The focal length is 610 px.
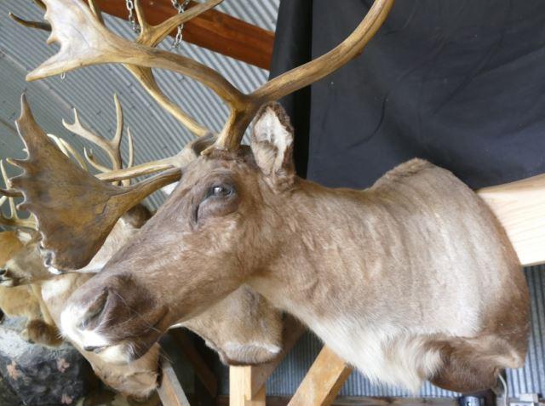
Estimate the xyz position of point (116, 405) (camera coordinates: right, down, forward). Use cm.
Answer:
(-137, 178, 538)

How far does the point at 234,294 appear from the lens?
2.88 meters

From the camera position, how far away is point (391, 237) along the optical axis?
167 centimetres

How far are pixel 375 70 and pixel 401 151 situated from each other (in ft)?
1.11

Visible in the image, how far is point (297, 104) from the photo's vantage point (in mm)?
2619

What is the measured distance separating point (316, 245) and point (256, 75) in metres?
3.19

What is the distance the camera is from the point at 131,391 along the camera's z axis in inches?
164

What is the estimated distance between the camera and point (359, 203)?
5.68 feet

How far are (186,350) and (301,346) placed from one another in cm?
140

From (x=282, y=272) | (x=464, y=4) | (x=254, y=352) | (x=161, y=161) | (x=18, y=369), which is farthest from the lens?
(x=18, y=369)

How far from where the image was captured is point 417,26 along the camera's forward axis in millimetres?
2115

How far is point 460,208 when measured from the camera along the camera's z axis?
1761 mm

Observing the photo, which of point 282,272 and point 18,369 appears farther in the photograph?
point 18,369

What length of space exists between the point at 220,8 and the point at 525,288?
3058 mm

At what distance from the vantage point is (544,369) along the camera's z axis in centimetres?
284

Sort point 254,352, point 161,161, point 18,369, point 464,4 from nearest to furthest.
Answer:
point 464,4
point 161,161
point 254,352
point 18,369

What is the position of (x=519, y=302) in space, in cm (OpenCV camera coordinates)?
(67, 27, 167)

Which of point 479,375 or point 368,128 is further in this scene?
point 368,128

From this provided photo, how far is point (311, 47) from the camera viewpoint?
2.69 meters

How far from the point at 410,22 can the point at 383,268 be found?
974mm

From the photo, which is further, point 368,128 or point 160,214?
point 368,128

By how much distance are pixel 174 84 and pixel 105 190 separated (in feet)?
11.4

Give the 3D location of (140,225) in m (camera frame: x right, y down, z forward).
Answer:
(-0.70, 0.12, 3.28)
